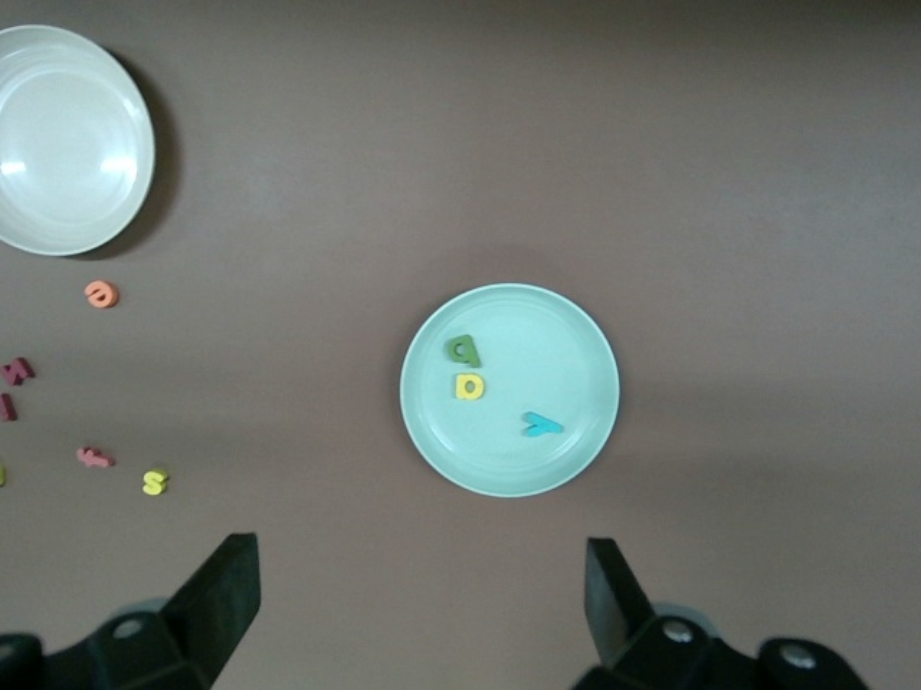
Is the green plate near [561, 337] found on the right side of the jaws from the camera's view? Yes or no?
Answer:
Yes.
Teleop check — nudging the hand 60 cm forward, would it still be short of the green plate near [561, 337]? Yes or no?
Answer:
No.
